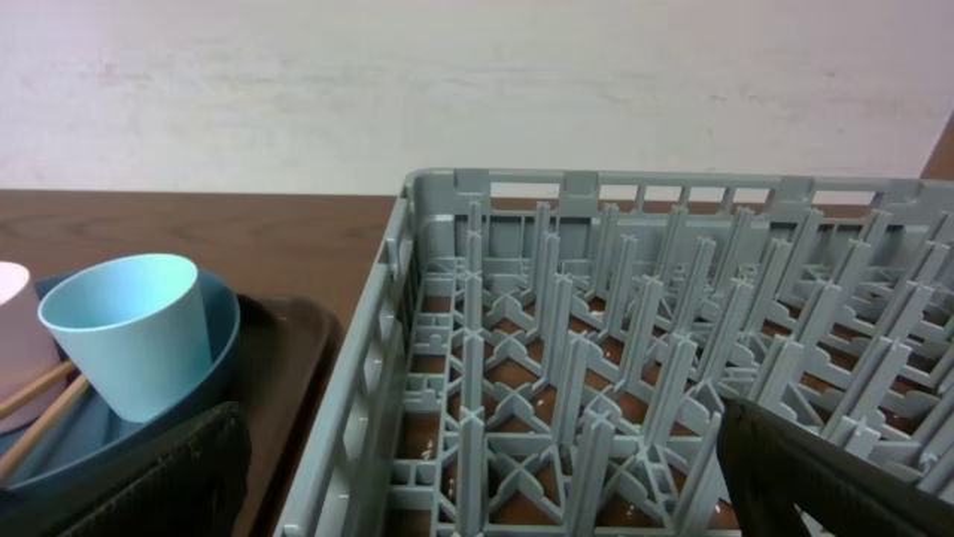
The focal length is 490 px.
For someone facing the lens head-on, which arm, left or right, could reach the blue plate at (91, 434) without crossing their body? Right.
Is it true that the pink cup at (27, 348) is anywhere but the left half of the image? No.
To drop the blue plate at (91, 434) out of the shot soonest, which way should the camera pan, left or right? Right.
